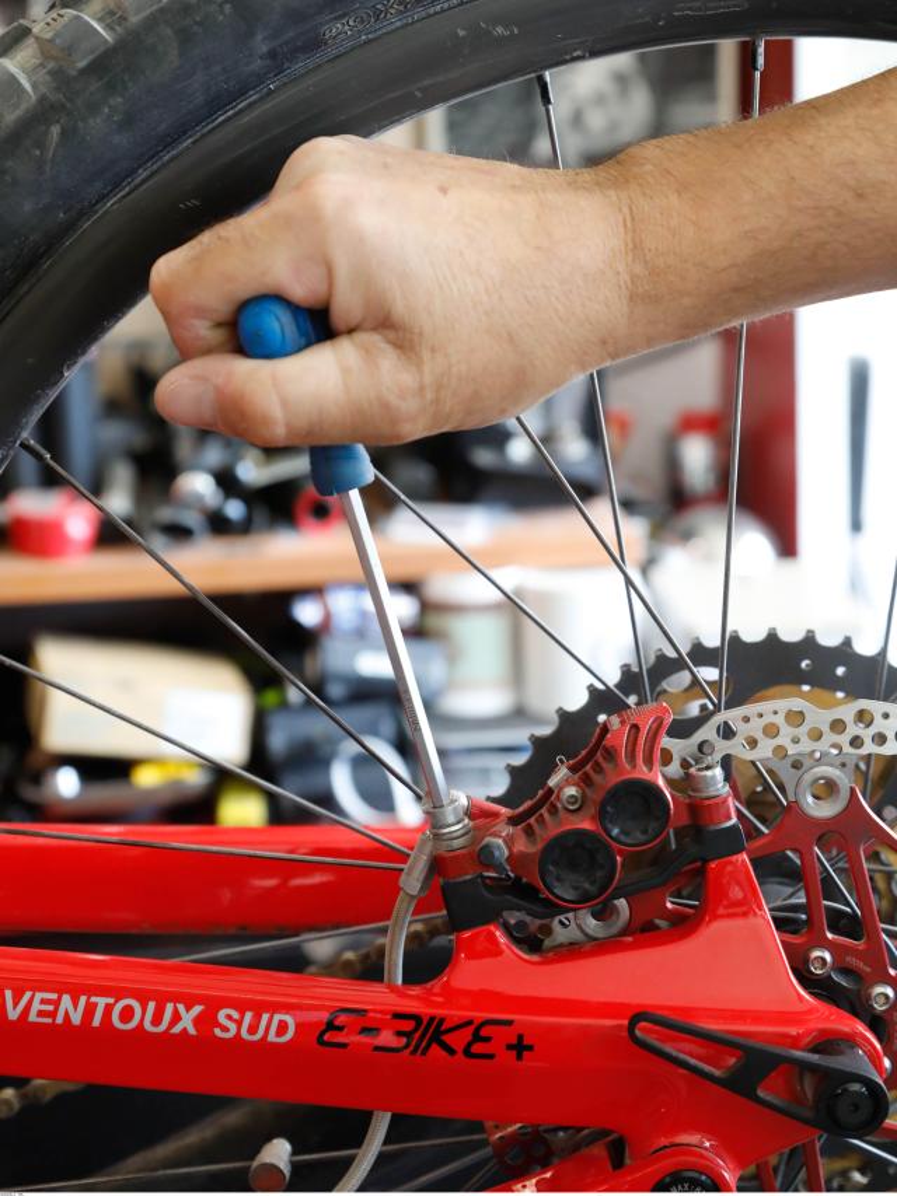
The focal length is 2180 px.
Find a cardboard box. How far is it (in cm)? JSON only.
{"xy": [143, 696], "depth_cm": 148.6}
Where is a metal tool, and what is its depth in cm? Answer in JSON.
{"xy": [346, 485], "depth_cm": 76.6}
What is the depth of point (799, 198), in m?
0.753
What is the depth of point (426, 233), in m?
0.734
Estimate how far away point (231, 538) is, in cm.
155.6
